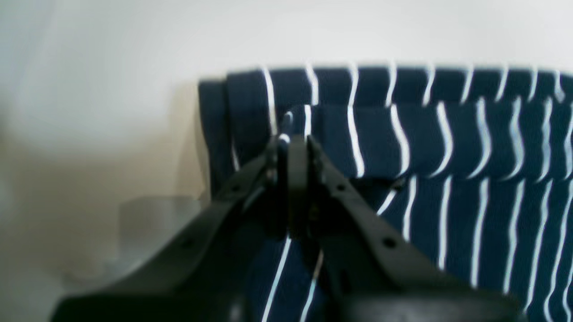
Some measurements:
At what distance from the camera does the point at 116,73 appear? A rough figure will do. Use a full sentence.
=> The point at 116,73 lies at roughly 0.15 m from the camera.
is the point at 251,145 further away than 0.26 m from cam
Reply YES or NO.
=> NO
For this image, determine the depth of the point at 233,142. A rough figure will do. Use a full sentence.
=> From the lens, the point at 233,142 is about 0.14 m away.
